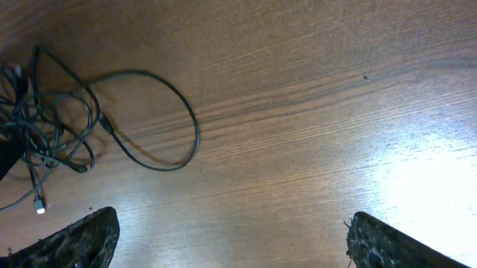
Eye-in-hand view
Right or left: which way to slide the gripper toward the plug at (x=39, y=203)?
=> left
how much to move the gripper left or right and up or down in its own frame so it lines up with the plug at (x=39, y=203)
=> left by 0.280 meters, then down by 0.160 meters
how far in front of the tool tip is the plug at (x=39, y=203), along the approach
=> 0.193 meters
